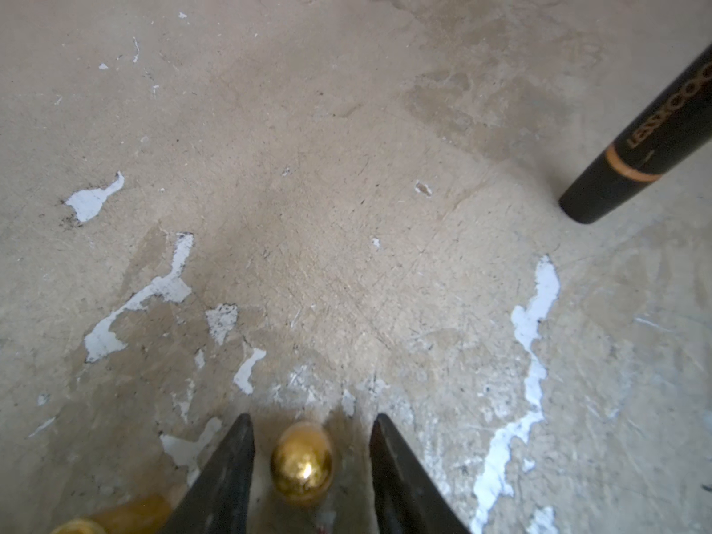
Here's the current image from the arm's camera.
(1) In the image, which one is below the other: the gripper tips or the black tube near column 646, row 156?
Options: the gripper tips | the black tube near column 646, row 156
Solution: the gripper tips
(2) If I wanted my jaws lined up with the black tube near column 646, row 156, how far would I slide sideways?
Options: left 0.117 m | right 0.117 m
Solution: right 0.117 m
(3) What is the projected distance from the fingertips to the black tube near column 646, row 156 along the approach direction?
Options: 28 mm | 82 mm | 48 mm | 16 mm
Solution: 48 mm
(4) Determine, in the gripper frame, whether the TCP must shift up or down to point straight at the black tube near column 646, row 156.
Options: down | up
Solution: up
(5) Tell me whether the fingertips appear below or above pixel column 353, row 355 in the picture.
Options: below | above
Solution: below
